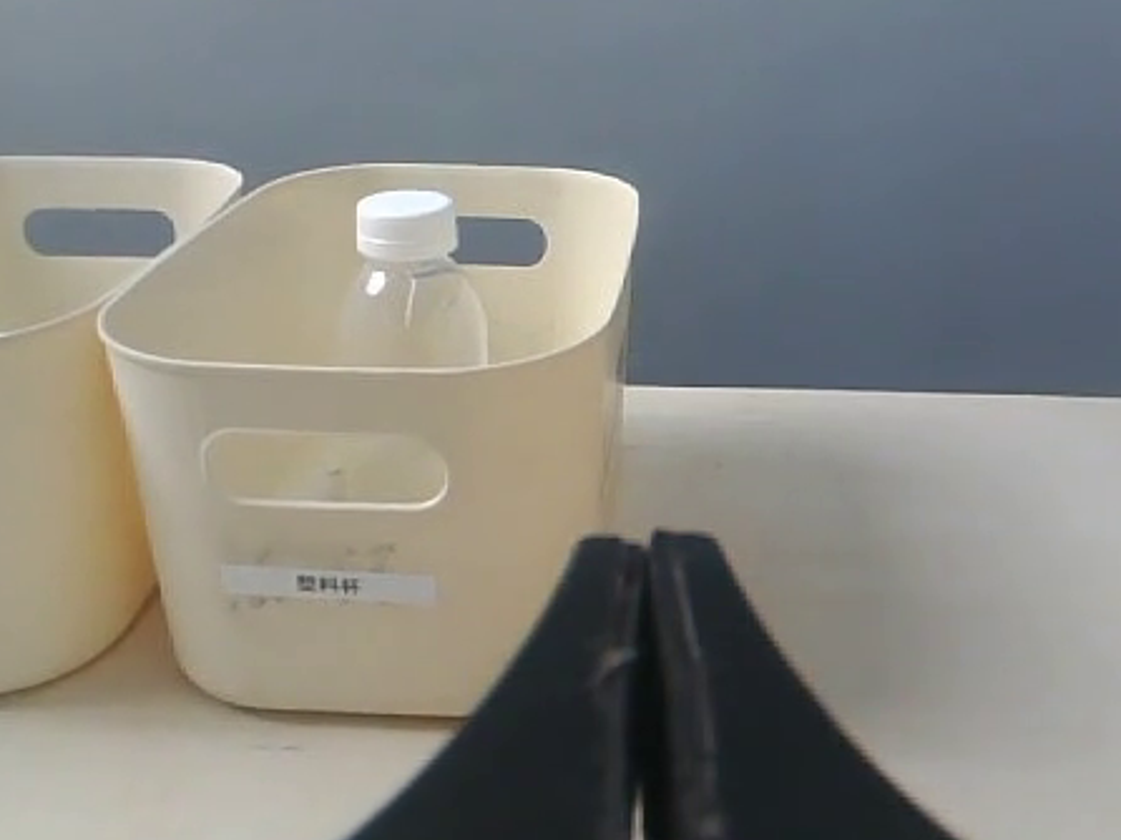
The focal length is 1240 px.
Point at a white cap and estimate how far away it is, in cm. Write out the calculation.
Pixel: (403, 225)
Opposite edges: (358, 225), (456, 225)
Span in pixels = 456 − 358 = 98 px
Real span ≈ 3.8 cm
Depth = focal length × real span ÷ span in pixels = 1240 × 3.8 ÷ 98 = 48.1 cm
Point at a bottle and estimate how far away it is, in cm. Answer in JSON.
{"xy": [415, 313], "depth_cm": 50.0}
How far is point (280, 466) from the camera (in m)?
0.581
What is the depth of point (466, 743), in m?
0.080
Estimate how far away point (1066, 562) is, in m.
0.545
